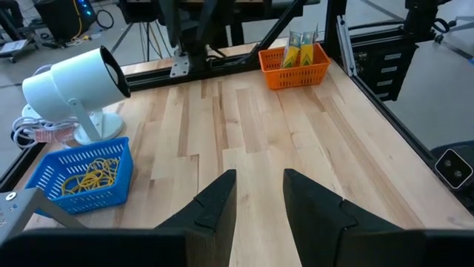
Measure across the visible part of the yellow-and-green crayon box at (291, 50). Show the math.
True size ≈ 7.7 cm
Endpoints: (287, 67), (296, 33)
Size in the image = √((296 - 287)² + (67 - 33)²) = 35 px
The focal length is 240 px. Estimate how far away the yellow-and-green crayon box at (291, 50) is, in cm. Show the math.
Depth = focal length × true size / size in the image = 240 × 7.7 / 35 = 52.8 cm
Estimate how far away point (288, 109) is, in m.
0.513
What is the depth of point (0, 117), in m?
2.443
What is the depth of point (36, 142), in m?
0.495
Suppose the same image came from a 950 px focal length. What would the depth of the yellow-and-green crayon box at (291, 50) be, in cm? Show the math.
Depth = focal length × true size / size in the image = 950 × 7.7 / 35 = 209.0 cm
